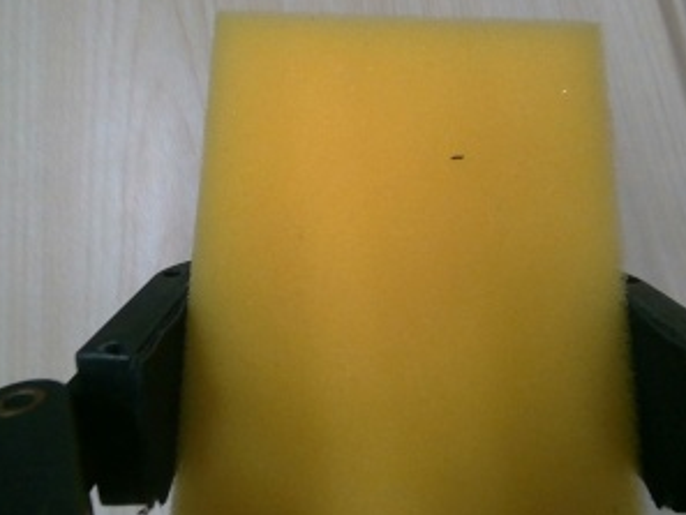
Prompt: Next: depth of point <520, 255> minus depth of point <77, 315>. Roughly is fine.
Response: -2 inches.

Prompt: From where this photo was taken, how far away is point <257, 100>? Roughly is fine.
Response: 3 inches.

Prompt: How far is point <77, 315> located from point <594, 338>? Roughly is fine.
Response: 5 inches.

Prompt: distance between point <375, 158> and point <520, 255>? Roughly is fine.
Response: 1 inch.

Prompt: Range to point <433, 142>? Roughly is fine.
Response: 3 inches.

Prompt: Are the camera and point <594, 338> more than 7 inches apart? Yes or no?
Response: No.

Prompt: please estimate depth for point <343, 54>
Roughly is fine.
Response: 3 inches.

